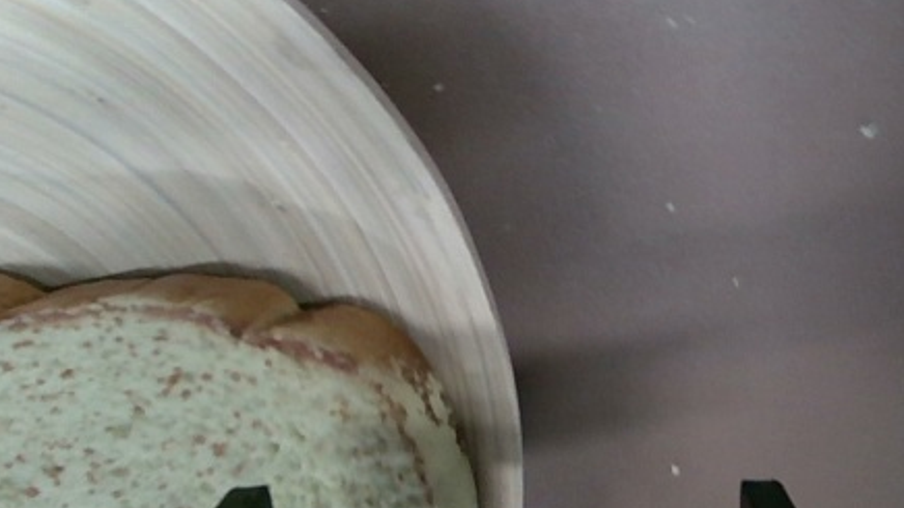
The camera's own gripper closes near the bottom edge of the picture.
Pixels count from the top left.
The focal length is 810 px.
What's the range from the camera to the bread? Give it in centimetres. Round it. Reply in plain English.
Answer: In this image, the depth of the bread is roughly 17 cm.
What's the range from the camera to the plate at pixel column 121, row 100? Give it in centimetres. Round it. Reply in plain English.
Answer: In this image, the depth of the plate at pixel column 121, row 100 is roughly 17 cm.
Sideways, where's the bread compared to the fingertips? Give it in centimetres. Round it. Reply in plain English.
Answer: The lateral offset of the bread from the gripper fingertips is 9 cm to the left.
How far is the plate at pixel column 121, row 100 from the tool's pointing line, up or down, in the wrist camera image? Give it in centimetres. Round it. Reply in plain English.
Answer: In the wrist camera image, the vertical offset of the plate at pixel column 121, row 100 from the gripper's pointing line is 8 cm up.
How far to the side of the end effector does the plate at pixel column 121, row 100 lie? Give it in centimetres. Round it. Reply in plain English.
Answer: The sideways correction needed to align the end effector with the plate at pixel column 121, row 100 is 8 cm to the left.
